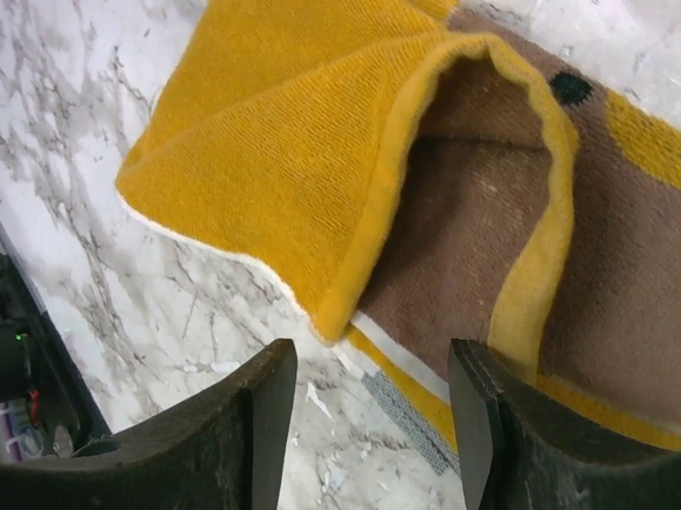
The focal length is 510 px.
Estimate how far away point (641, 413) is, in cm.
13.4
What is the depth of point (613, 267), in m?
0.133
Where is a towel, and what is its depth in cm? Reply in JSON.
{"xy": [376, 147], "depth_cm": 14.0}
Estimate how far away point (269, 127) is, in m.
0.163
